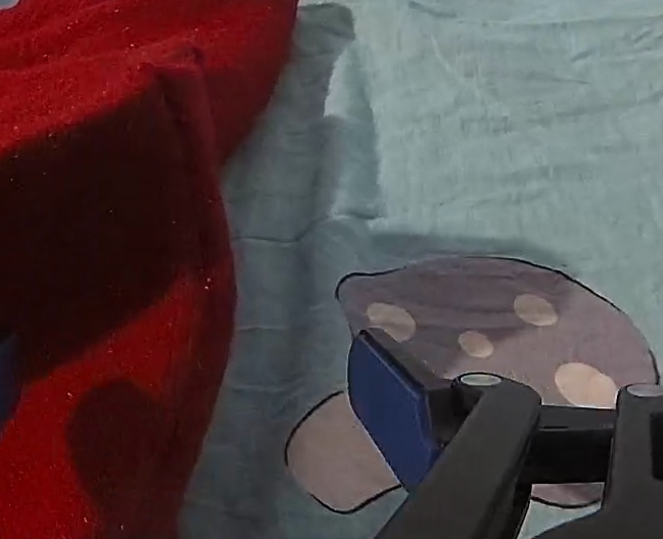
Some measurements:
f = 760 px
Between the point at (553, 194) and the point at (261, 498), the more distant from the lens is the point at (553, 194).
Of the two, the point at (596, 117) and the point at (521, 290), the farther is the point at (596, 117).
Of the point at (608, 216) and the point at (401, 428), the more distant from the viewpoint is the point at (608, 216).
Seen from the camera, the point at (588, 143) lies at a depth of twenty-seven centimetres.
Measured point to point, the point at (261, 498) and the point at (401, 428) are eight centimetres apart.
